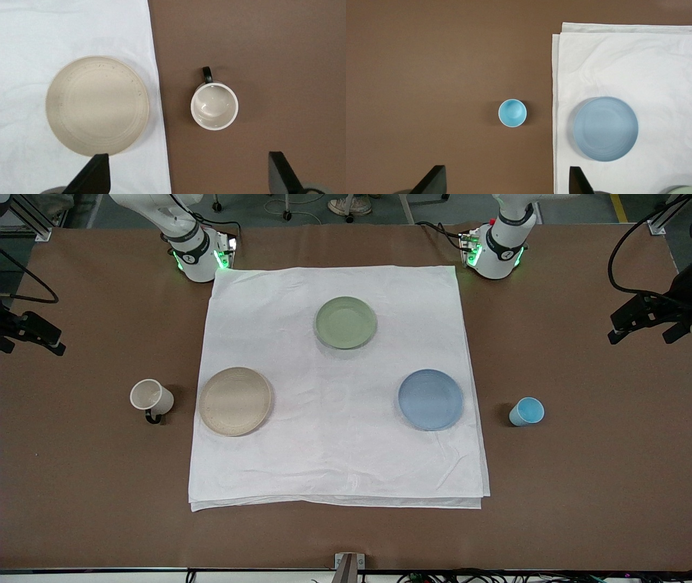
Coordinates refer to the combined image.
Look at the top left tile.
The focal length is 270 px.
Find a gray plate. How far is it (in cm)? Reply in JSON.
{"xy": [97, 106], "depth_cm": 60.3}
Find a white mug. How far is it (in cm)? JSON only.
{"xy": [214, 106], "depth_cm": 61.4}
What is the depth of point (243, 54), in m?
0.621
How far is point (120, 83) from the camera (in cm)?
60.4
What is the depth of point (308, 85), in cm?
62.7
